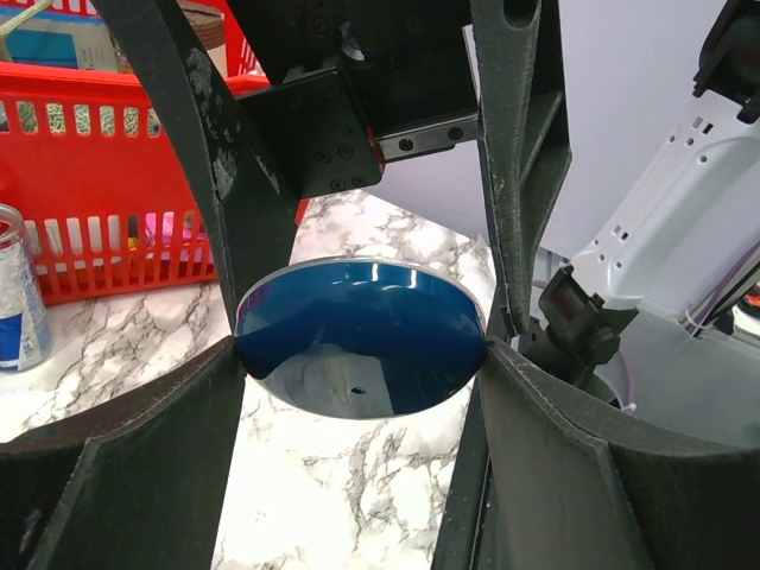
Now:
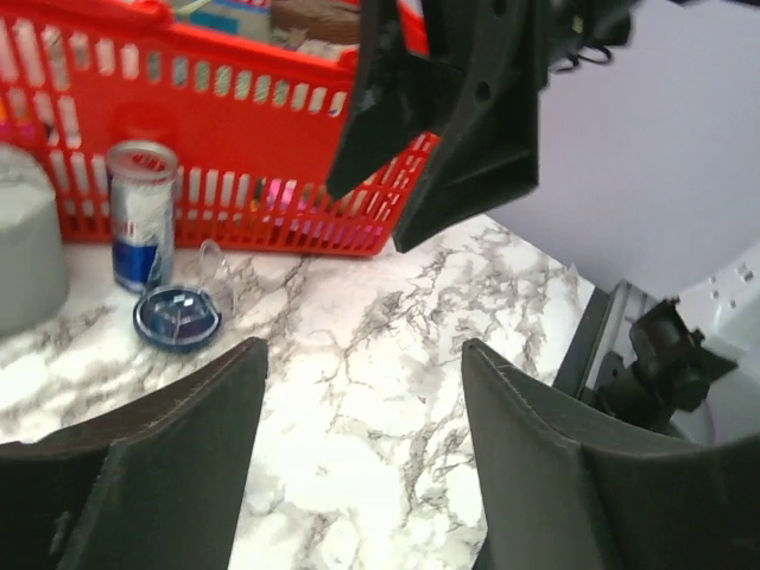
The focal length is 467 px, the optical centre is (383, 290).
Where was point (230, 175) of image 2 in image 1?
[94, 218]
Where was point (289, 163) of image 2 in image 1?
[159, 194]
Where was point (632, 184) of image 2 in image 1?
hidden
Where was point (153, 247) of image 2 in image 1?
[17, 316]
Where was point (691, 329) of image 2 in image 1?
[591, 294]
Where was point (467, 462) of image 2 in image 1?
[408, 464]
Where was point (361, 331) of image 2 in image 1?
hidden
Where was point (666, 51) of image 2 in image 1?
hidden
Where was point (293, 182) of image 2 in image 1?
[171, 213]
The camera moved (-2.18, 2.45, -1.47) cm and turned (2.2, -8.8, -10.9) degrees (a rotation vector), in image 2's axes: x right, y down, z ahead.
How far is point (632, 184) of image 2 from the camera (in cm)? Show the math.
In image 1: hidden, so can't triangulate
Depth by eye ≈ 70.0 cm
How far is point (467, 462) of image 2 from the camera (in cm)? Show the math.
In image 1: (408, 464)
Lens distortion: small
Corrected for the turn = (408, 464) rotated by (-2.2, 8.8, 10.9) degrees = (445, 496)
Parallax in y = 496 - 462 = 34 px
Pixels from centre = 496 - 290 = 206 px
Depth = (focal length * move down - pixels from centre * move ahead) / parallax = (467 * 2.45 - 206 * (-1.47)) / 34 = (1144.15 - (-302.82)) / 34 = 1446.97 / 34 = 42.6 cm
